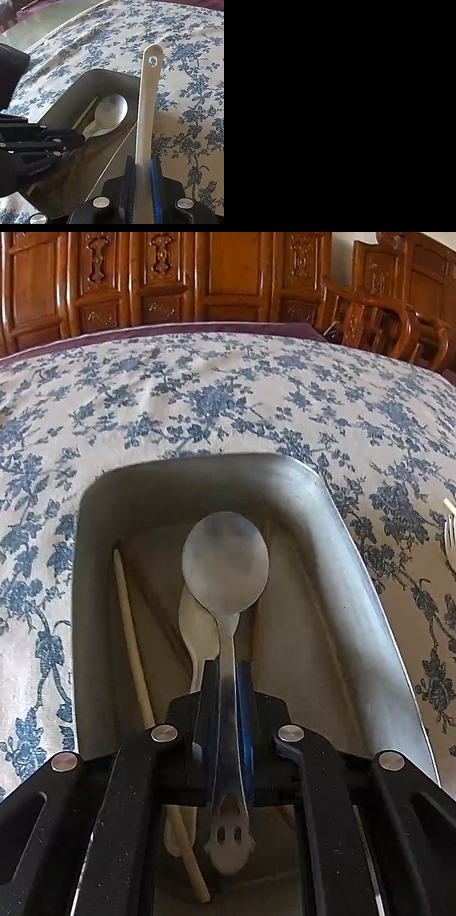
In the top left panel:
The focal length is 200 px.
[request] In terms of depth, which comes first from the camera: the white ladle at (x=149, y=102) or point (x=94, y=10)? Tell me briefly.
[reply] The white ladle at (x=149, y=102), I think.
[request] Check which of point (x=46, y=164) and point (x=18, y=199) is farther from the camera. Tell me briefly.
[reply] The farther one is point (x=18, y=199).
[request] From where the camera stands, is point (x=99, y=140) or point (x=177, y=24) closer? Tell me briefly.
[reply] point (x=99, y=140)
[request] Which object lies further away from the lens, point (x=202, y=31) or point (x=72, y=215)? Tell me briefly.
[reply] Point (x=202, y=31), it's more distant.
